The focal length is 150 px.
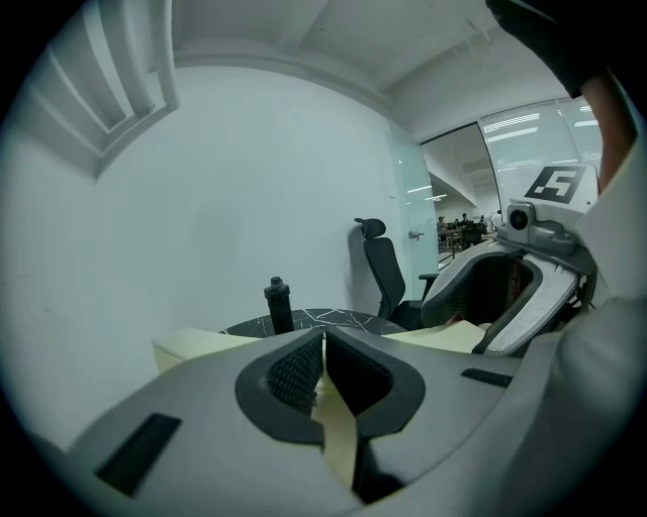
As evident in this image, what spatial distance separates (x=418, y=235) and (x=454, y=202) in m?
4.462

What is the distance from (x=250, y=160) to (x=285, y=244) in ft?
1.966

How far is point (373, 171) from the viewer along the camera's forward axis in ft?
4.524

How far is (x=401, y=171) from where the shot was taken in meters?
1.640

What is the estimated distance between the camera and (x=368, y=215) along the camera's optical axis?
1.336 m

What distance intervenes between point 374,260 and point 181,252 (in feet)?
3.804

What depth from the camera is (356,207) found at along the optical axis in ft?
4.149

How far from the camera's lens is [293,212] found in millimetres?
988

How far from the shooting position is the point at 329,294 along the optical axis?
44.63 inches

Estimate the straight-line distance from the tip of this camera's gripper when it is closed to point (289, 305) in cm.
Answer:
45.5

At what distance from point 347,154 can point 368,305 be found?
4.537ft

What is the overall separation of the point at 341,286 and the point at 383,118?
2.154 m

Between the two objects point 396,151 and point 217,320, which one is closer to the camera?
point 217,320

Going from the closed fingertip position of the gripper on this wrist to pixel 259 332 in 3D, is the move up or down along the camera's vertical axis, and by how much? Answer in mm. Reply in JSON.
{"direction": "down", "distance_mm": 258}

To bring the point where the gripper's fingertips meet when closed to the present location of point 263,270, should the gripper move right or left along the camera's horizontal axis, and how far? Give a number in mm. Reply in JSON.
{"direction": "left", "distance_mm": 380}

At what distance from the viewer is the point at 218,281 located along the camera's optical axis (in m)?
0.761

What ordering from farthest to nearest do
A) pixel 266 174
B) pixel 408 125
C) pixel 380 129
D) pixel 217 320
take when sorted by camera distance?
pixel 408 125
pixel 380 129
pixel 266 174
pixel 217 320

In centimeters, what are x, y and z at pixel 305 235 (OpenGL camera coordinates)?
(-12.7, 13.0, -103.7)

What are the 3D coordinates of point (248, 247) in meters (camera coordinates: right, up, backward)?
(-0.449, 0.040, -0.847)

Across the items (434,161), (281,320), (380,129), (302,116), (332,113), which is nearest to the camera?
(281,320)

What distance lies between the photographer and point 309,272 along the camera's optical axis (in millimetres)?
1054

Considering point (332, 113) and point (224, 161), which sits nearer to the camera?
point (224, 161)

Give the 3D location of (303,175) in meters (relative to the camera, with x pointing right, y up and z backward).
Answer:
(-0.147, 0.571, -1.016)

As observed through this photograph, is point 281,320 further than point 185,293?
No

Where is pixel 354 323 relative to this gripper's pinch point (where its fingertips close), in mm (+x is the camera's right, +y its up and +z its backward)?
(109, -217, -451)

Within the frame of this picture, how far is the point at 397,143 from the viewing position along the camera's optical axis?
64.31 inches

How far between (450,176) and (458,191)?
738 mm
